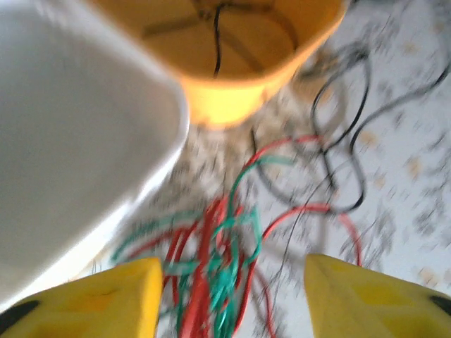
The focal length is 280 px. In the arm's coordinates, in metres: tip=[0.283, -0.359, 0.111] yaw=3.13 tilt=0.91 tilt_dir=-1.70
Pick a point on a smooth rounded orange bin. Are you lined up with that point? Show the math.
Smooth rounded orange bin: at (232, 52)
Going straight down, the gripper lands at: (212, 284)
Error right in the picture ~ 0.015 m
Error up in the picture ~ 0.193 m
Picture right, in the arm's axes = (cos(yaw), sin(yaw)) = (cos(3.13), sin(3.13)) = (-1.000, 0.012)
Picture up, in the arm's axes = (-sin(yaw), cos(yaw)) = (-0.012, -1.000)
Move = error right * picture right + error up * picture up = 0.015 * (-1.000, 0.012) + 0.193 * (-0.012, -1.000) = (-0.017, -0.193) m
New position = tip + move = (0.283, -0.359) + (-0.017, -0.193) = (0.266, -0.552) m
Distance to move = sqrt((-0.017)**2 + (-0.193)**2) = 0.194 m
Lined up (within 0.02 m)? 0.194 >= 0.02, so no
